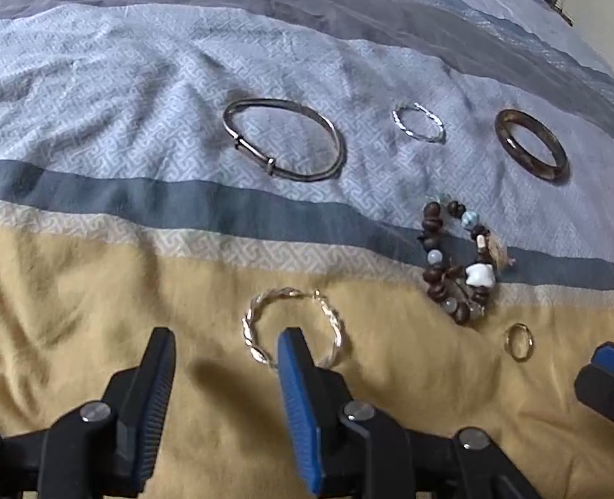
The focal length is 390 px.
- How far are the surface at (459, 208) and the surface at (445, 142) from each other, in cm? Number only.
= 6
- The surface at (445, 142) vs the surface at (229, 466), which is nearer the lens?
= surface at (229, 466)
- How far from the camera would you say the surface at (259, 20) is, in cm? Number only.
= 27
